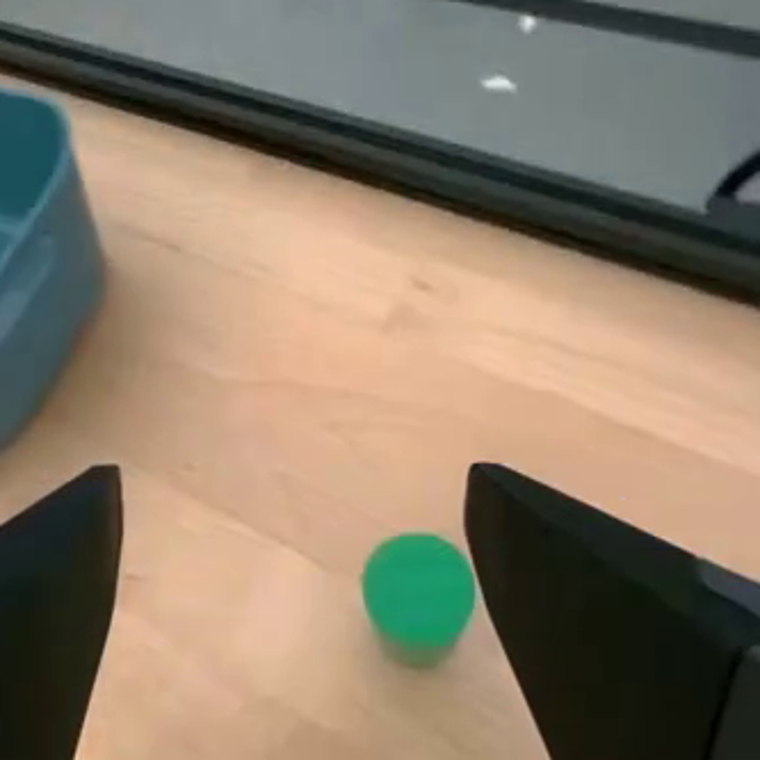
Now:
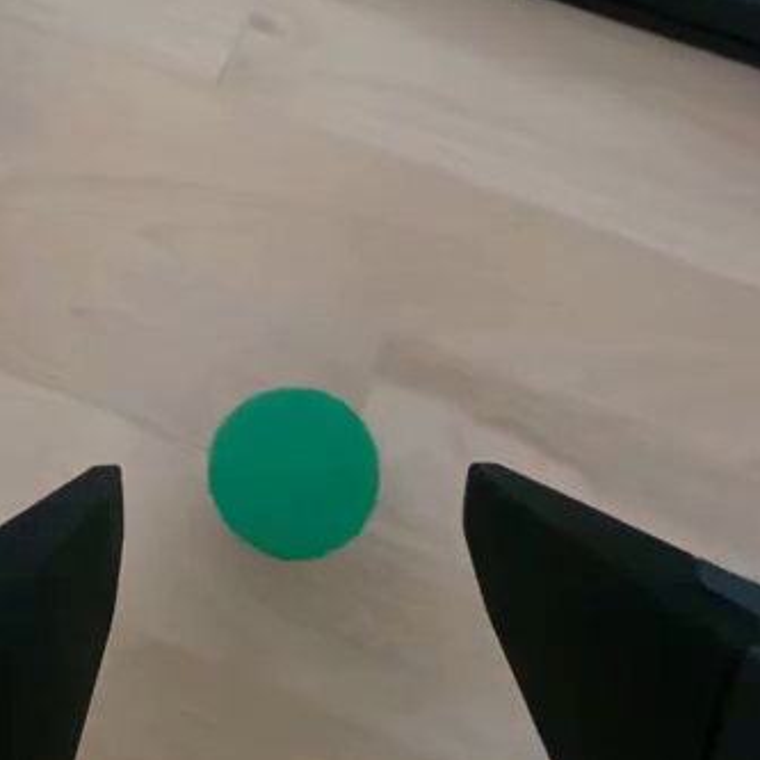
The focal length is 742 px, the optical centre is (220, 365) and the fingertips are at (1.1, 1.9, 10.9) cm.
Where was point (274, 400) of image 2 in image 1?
[404, 541]
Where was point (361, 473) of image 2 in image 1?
[463, 591]
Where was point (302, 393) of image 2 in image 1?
[422, 536]
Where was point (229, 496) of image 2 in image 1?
[374, 611]
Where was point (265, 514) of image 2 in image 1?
[395, 621]
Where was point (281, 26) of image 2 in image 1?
[433, 286]
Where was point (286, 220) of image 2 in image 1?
[431, 423]
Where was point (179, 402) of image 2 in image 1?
[342, 547]
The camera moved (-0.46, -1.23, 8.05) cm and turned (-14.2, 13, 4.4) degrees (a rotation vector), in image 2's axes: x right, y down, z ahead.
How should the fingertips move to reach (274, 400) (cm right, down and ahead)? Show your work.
In image 1: (404, 541)
Lens distortion: small
Without the rotation = (404, 541) rotated by (14.2, -13, -4.4) degrees = (234, 344)
Parallax in y = 344 − 400 = -56 px
Pixels from centre = 344 − 365 = -21 px
Depth = (focal length × move down − pixels from centre × move ahead) ÷ parallax = (742 × (-1.23) − (-21) × 8.05) ÷ (-56) = (-912.66 − (-169.05)) ÷ (-56) = -743.61 ÷ (-56) = 13.3 cm
Right of the camera = (x − centre x) × depth ÷ focal length = (274 − 220) × 13.3 ÷ 742 = 1.0 cm
Down from the camera = (y − centre y) × depth ÷ focal length = (400 − 365) × 13.3 ÷ 742 = 0.6 cm
Offset = (right, down, depth) − fingertips = (1.0, 0.6, 13.3) − (1.1, 1.9, 10.9) = (-0.1, -1.3, 2.4) cm
Between the fingers? no
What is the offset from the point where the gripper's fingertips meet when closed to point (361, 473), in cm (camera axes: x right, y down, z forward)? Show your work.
In image 1: (463, 591)
Lens distortion: small
Without the rotation = (463, 591) rotated by (14.2, -13, -4.4) degrees = (289, 383)
Parallax in y = 383 − 473 = -90 px
Pixels from centre = 383 − 365 = 18 px
Depth = (focal length × move down − pixels from centre × move ahead) ÷ parallax = (742 × (-1.23) − 18 × 8.05) ÷ (-90) = (-912.66 − 144.9) ÷ (-90) = -1057.56 ÷ (-90) = 11.8 cm
Right of the camera = (x − centre x) × depth ÷ focal length = (361 − 220) × 11.8 ÷ 742 = 2.2 cm
Down from the camera = (y − centre y) × depth ÷ focal length = (473 − 365) × 11.8 ÷ 742 = 1.7 cm
Offset = (right, down, depth) − fingertips = (2.2, 1.7, 11.8) − (1.1, 1.9, 10.9) = (1.1, -0.2, 0.9) cm
Between the fingers? maybe
